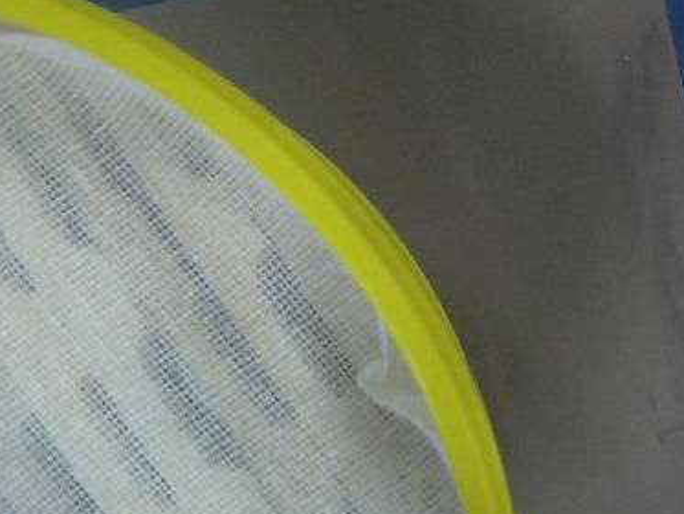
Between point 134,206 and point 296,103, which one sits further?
point 296,103

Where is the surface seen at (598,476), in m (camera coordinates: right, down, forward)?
(0.079, 0.068, 0.255)

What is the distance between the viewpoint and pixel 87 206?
167 mm

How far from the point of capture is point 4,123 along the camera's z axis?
0.538ft

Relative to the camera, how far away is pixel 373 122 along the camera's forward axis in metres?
0.26

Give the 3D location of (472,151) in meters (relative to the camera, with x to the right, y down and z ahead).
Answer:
(0.040, -0.032, 0.255)

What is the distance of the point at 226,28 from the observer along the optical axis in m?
0.26

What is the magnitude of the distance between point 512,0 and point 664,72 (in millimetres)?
51

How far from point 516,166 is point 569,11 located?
0.162 ft

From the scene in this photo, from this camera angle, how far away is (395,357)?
155 millimetres

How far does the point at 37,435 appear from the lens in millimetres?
173

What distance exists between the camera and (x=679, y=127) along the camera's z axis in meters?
0.25

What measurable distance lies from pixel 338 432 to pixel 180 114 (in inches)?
2.58

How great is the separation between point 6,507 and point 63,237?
0.180 ft

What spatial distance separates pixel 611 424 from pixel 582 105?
0.324 ft

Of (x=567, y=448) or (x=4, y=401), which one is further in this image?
(x=567, y=448)

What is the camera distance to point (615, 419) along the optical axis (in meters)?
0.25

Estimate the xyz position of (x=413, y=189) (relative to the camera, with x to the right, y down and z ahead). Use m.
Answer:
(0.022, -0.020, 0.257)

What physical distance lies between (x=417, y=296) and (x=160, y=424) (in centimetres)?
7.3

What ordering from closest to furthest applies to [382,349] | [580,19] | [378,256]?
[378,256], [382,349], [580,19]

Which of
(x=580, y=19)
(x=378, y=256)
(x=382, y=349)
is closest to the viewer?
(x=378, y=256)

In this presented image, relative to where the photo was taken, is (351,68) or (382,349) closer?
(382,349)

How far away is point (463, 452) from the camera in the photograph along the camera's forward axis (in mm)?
118
